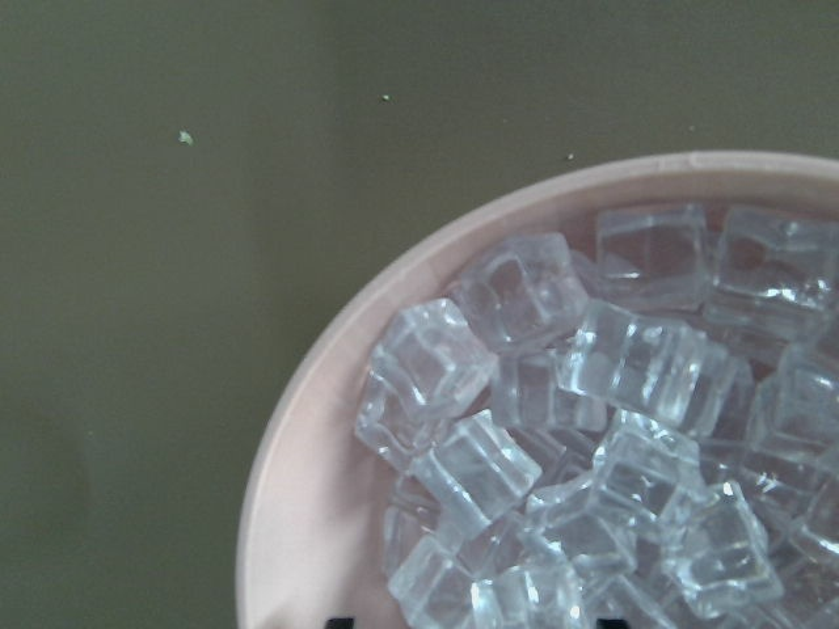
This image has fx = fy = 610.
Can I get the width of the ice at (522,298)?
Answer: 2.9 cm.
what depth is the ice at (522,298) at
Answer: 14.8 cm.
